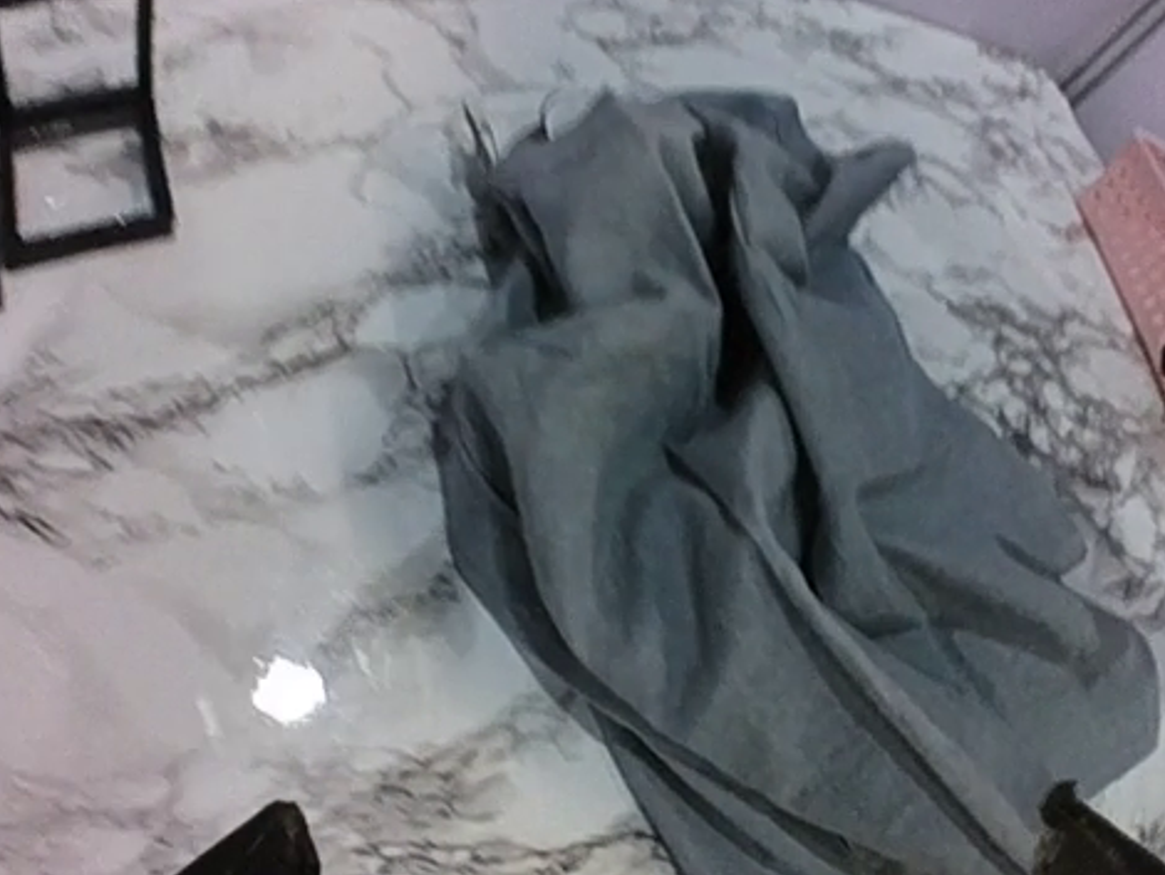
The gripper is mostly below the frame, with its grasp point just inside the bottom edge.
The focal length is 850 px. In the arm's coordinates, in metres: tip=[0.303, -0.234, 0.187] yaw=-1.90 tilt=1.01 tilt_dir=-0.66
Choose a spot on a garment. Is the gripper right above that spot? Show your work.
Garment: pixel (742, 539)
Spot straight below the gripper: (408, 841)
Error right in the image ≈ 0.082 m
Error up in the image ≈ 0.096 m
Image right, in the arm's axes = (cos(yaw), sin(yaw)) = (cos(-1.90), sin(-1.90)) = (-0.323, -0.946)
Image up, in the arm's axes = (-sin(yaw), cos(yaw)) = (0.946, -0.323)
Move = error right × image right + error up × image up = 0.082 × (-0.323, -0.946) + 0.096 × (0.946, -0.323) = (0.064, -0.109) m
Goal = tip + move = (0.303, -0.234) + (0.064, -0.109) = (0.367, -0.343) m
Length of the move = √(0.064² + (-0.109)²) = 0.126 m
Lined up (within 0.02 m)? 0.126 ≥ 0.02, so no
